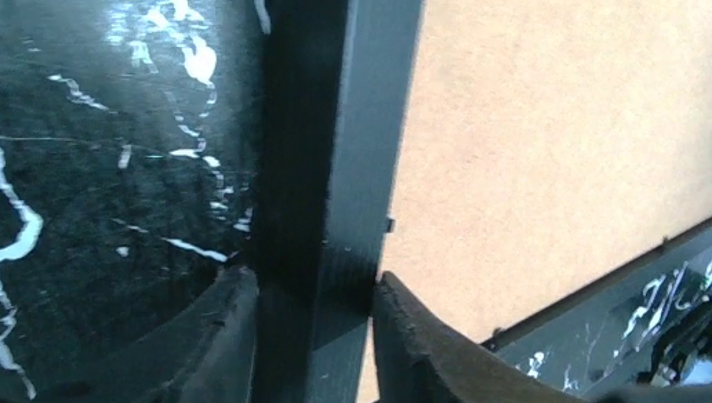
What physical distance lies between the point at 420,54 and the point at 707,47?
169 mm

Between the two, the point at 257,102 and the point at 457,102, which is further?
the point at 457,102

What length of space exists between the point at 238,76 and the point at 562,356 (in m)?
0.276

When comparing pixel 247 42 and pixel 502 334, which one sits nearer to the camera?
pixel 247 42

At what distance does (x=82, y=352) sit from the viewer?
130 mm

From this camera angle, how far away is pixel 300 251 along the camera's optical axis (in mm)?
135

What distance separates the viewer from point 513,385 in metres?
0.078

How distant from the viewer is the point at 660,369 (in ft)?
1.558

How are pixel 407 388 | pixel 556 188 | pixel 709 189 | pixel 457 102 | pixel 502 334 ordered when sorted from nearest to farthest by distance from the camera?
pixel 407 388 → pixel 457 102 → pixel 556 188 → pixel 502 334 → pixel 709 189

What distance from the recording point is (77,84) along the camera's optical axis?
0.103 meters

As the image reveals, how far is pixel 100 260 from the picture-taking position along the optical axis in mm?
122

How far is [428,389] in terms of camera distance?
0.077 m

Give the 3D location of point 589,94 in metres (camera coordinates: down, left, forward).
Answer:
(-0.036, -0.079, 0.207)

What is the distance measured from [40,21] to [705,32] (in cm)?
24.6

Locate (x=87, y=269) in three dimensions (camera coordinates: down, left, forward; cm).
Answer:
(1.4, 5.6, 12.1)

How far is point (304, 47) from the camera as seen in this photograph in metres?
0.118

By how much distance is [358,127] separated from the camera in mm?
121

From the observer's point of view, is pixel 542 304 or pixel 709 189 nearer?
pixel 542 304

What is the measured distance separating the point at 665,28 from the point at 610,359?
0.250 metres

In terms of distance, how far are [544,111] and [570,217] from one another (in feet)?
0.218

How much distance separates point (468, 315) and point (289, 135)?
12.5 cm

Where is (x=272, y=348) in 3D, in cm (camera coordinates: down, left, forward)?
(3.8, 2.2, 15.2)

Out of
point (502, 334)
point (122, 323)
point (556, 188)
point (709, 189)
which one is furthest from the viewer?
point (709, 189)
